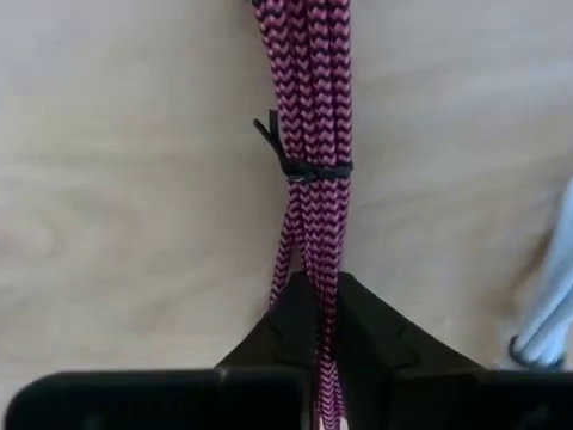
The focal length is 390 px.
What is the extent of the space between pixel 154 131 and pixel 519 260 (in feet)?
0.33

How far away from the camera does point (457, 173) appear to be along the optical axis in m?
0.10

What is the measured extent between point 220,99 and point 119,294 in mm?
56

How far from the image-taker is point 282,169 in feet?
0.29

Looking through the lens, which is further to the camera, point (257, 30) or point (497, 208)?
point (497, 208)

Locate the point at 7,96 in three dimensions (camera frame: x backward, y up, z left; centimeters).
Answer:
(-7.8, 2.4, 5.7)

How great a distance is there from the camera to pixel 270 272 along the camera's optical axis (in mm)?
101

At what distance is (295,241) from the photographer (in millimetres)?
97

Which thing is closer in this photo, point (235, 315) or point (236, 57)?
point (236, 57)

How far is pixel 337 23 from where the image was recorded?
75mm

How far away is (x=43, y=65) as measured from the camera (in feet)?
0.25

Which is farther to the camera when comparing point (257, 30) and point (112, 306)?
point (112, 306)

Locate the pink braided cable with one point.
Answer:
(312,142)

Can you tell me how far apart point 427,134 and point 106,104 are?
0.07 m

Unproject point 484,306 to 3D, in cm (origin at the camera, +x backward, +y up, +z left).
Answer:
(-11.3, -2.7, -5.8)

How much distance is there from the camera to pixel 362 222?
98mm

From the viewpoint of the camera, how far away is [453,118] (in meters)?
0.09
